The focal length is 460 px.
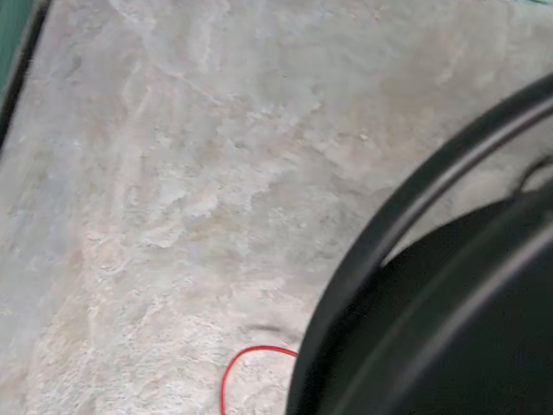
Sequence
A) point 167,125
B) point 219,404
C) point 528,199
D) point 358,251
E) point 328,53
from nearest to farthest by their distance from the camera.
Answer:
point 528,199 < point 358,251 < point 219,404 < point 167,125 < point 328,53

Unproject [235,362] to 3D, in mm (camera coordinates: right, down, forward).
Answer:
(-36, 131, 431)

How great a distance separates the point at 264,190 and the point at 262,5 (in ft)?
0.807

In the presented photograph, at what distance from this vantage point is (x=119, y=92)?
540 mm

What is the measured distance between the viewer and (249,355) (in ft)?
1.422

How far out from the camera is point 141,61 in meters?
0.557

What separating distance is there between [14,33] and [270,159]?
1.240 feet

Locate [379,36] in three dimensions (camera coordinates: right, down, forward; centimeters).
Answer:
(13.1, -20.3, 57.7)

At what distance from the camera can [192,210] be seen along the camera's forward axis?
19.15 inches

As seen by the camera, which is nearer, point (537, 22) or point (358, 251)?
point (358, 251)

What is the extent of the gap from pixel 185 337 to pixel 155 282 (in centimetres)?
5.8

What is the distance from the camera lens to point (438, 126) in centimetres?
52.7

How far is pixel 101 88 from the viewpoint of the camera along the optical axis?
54.2cm

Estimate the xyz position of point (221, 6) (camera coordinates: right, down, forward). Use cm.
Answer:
(-7.0, -24.2, 59.1)

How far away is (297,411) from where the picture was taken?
0.083m

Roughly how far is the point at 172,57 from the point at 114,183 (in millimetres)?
164

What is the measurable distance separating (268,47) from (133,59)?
0.162 m

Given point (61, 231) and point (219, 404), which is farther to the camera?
point (61, 231)

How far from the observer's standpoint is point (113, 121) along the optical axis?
525 millimetres

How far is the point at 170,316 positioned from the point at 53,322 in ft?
0.351

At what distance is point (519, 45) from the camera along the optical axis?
0.573 meters

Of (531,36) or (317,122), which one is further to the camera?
(531,36)

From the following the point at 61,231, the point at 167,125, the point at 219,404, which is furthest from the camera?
the point at 167,125
